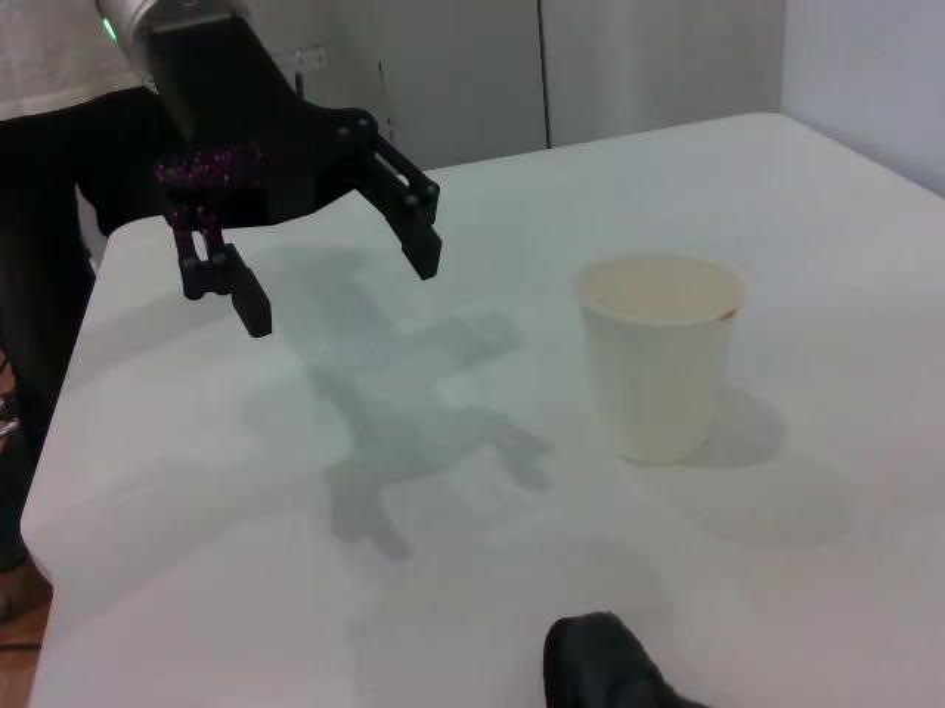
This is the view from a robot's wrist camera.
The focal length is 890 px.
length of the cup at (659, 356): 10.1 cm
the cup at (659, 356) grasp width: 6.1 cm
